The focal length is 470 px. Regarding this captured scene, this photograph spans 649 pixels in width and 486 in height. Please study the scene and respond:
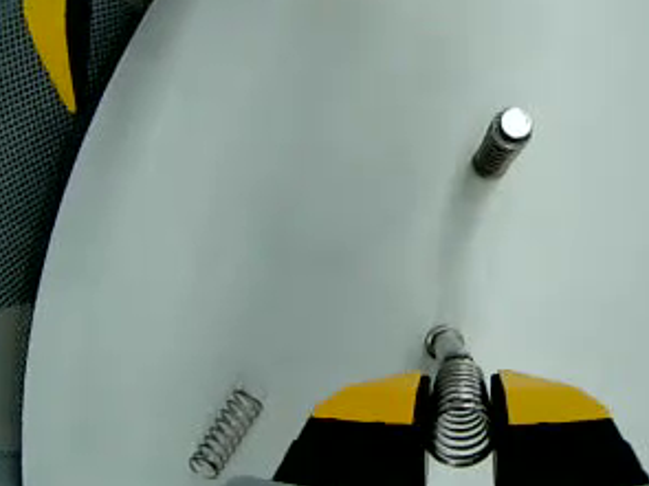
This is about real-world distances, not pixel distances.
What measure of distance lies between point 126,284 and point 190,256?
0.140 feet

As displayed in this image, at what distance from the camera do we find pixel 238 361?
0.217 metres

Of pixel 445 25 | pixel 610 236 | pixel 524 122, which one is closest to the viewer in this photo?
pixel 524 122

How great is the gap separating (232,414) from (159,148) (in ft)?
0.445

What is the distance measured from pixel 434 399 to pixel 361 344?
9.7cm

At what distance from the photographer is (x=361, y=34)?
0.725 feet

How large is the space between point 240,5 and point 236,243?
0.426ft

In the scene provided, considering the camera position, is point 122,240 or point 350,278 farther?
point 122,240

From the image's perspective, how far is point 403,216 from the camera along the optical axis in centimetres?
20.9

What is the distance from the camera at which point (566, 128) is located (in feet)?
0.651

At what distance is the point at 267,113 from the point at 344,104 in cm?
3.9

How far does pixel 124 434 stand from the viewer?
22.5 cm

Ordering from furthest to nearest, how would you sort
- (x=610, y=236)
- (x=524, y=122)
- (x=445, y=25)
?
(x=445, y=25) > (x=610, y=236) > (x=524, y=122)

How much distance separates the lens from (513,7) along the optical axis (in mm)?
208

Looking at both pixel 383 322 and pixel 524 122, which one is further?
pixel 383 322

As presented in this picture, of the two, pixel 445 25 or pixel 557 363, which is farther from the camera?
pixel 445 25

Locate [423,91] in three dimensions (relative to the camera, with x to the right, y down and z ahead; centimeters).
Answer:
(4.7, -7.3, 21.3)

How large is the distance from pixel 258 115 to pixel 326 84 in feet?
0.123

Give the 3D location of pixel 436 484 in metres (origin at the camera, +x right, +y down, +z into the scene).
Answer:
(0.044, 0.117, 0.196)

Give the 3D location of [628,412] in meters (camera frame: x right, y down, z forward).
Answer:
(0.138, 0.091, 0.182)

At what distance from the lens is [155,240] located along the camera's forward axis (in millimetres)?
229

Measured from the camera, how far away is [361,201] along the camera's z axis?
213mm

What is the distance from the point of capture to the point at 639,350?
0.601 ft
